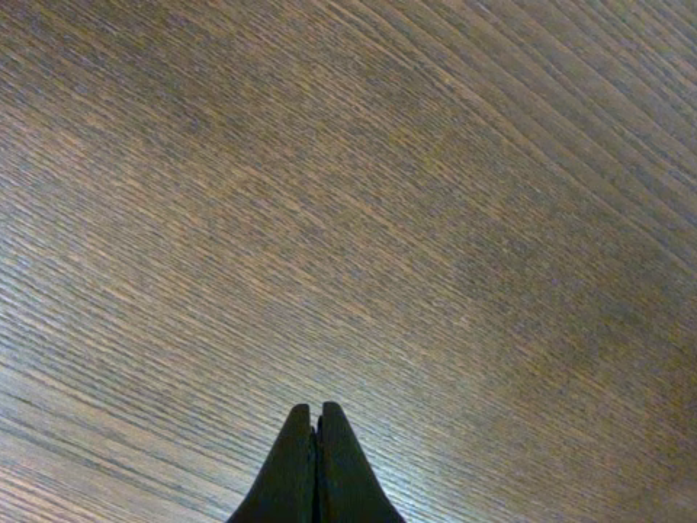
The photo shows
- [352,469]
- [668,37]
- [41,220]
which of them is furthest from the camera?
[668,37]

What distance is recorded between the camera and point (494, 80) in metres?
0.154

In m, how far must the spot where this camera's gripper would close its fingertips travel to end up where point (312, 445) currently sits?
0.018

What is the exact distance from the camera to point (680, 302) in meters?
0.179

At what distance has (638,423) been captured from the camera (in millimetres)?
184

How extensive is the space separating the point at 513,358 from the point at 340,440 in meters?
0.111

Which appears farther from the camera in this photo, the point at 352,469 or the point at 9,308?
the point at 9,308

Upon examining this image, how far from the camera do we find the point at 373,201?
0.153 m

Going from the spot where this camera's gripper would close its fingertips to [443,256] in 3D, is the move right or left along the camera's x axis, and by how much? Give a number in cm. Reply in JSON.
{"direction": "right", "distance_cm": 3.8}

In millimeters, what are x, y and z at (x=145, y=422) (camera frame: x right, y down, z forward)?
(-66, 52, 149)

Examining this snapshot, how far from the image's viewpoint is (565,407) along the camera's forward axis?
17.7cm

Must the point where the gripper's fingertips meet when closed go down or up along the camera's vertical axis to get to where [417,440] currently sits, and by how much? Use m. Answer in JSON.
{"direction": "down", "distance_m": 0.030}

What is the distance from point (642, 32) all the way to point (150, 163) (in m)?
0.166

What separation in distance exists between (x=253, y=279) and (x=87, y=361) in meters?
0.058

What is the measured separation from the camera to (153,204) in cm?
14.0

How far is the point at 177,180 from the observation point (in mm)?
140

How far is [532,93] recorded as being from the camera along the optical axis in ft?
0.517

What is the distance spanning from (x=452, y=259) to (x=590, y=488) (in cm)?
10.8

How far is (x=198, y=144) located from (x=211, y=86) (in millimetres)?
18

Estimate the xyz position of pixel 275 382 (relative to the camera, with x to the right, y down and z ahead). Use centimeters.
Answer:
(-2.4, 4.0, 15.5)

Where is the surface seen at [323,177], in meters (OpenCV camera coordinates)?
(-0.008, -0.026, 0.148)

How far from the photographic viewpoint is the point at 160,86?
0.136 meters

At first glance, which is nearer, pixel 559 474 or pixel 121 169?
pixel 121 169

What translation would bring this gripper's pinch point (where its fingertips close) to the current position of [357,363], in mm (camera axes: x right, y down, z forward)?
(10, 1, 65)

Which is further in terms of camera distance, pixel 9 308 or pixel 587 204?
pixel 587 204

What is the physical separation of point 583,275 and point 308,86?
0.114 meters

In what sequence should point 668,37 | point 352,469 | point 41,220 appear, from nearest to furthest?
point 352,469, point 41,220, point 668,37
